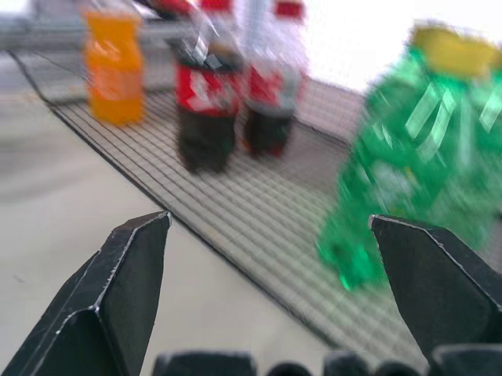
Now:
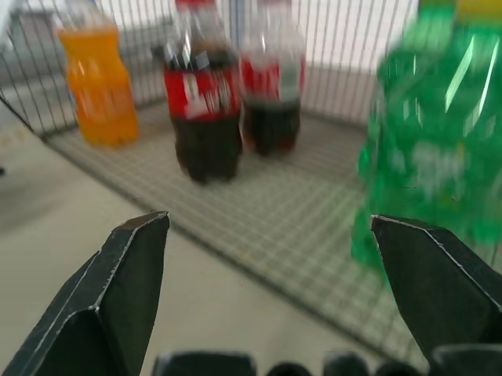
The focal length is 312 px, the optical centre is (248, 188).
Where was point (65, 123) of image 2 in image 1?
[76, 96]
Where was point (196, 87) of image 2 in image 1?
[204, 83]
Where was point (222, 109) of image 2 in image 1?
[226, 107]
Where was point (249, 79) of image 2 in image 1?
[252, 84]
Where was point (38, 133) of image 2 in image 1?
[48, 101]
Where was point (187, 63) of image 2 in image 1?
[202, 60]
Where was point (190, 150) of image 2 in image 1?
[190, 139]
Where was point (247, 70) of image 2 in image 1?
[252, 76]
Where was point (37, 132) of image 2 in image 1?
[47, 101]
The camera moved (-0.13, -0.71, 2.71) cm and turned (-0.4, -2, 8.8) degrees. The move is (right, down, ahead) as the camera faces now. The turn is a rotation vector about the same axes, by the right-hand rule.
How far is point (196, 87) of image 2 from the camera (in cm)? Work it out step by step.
Same point in image 1: (204, 83)
Lens distortion: small
Corrected for the turn = (204, 83) rotated by (0.4, 2, -8.8) degrees = (199, 88)
Disparity in x = 199 - 196 = 3 px, too small to triangulate
Depth ~ 24.1 cm
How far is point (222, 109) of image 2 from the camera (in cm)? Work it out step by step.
Same point in image 1: (226, 107)
Lens distortion: small
Corrected for the turn = (226, 107) rotated by (0.4, 2, -8.8) degrees = (225, 108)
Disparity in x = 225 - 222 = 3 px, too small to triangulate
Depth ~ 25.8 cm
